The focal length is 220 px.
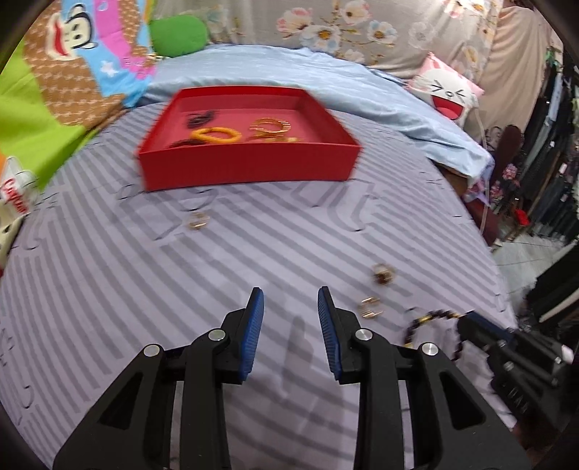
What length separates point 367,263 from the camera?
0.194 meters

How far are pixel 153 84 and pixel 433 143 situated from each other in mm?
790

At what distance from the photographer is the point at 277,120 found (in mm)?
333

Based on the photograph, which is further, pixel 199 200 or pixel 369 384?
pixel 199 200

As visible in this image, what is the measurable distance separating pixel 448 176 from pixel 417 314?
0.654 meters

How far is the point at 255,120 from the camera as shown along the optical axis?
1.114 feet

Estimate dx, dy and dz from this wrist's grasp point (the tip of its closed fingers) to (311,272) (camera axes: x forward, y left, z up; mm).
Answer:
(49, -18, 4)

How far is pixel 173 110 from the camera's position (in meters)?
0.279

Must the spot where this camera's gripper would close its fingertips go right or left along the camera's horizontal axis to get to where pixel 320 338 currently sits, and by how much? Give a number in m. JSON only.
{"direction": "right", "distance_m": 0.022}

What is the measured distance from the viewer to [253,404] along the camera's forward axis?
110mm

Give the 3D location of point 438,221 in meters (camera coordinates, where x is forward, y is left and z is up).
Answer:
(0.250, -0.200, 0.018)

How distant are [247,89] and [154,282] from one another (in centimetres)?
36.1

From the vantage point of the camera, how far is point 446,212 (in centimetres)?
26.8

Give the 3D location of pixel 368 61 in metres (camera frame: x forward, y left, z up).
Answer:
(0.943, -0.461, 1.009)

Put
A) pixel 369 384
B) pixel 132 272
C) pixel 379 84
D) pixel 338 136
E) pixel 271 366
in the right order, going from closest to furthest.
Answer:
pixel 369 384, pixel 271 366, pixel 132 272, pixel 338 136, pixel 379 84

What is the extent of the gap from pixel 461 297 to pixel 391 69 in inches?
53.02

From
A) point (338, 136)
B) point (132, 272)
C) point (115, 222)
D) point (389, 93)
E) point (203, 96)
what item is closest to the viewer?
point (132, 272)

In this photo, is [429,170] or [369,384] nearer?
[369,384]

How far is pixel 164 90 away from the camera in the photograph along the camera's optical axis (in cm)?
39.6

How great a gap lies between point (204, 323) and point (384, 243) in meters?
0.179

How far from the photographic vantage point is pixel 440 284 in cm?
18.9

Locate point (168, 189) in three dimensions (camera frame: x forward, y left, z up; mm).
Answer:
(210, 130, 48)

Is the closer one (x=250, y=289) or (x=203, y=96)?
(x=250, y=289)

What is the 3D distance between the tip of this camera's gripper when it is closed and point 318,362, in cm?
5.8

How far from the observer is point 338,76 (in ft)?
2.094

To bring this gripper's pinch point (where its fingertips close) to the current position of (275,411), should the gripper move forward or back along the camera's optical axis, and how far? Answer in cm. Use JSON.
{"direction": "back", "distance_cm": 2.2}

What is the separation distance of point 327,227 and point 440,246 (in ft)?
0.480
